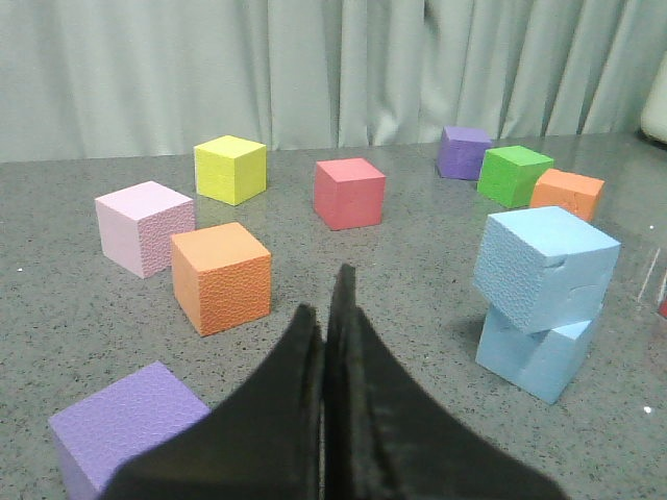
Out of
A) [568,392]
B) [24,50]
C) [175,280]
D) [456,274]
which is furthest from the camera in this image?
[24,50]

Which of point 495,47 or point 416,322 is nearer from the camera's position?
point 416,322

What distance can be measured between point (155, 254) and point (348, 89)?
1.428ft

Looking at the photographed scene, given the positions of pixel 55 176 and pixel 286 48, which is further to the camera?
pixel 286 48

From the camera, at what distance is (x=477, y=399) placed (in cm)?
35.8

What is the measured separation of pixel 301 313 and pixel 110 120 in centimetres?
66.8

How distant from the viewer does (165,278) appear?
46.0 centimetres

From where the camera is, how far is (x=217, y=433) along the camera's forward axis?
0.066 m

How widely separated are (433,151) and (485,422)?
560 millimetres

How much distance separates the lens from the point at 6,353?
0.364m

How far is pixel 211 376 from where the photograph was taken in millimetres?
358

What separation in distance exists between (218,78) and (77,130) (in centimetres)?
19.8

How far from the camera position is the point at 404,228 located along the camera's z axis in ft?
1.912

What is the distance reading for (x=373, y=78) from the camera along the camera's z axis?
0.803m

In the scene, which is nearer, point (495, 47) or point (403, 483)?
point (403, 483)

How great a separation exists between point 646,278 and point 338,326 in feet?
1.701

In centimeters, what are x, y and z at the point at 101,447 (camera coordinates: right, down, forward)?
(-10.6, 10.1, 23.6)

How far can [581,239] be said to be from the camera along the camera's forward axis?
33.1cm

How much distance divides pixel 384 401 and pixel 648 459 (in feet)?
1.097

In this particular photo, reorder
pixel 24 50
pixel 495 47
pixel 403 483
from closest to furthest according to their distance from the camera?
pixel 403 483 → pixel 24 50 → pixel 495 47

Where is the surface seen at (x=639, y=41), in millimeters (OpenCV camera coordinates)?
(558, -340, 942)

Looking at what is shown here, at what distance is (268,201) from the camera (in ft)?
2.037

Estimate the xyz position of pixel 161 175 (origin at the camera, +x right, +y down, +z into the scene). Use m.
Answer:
(-0.226, -0.067, 0.668)
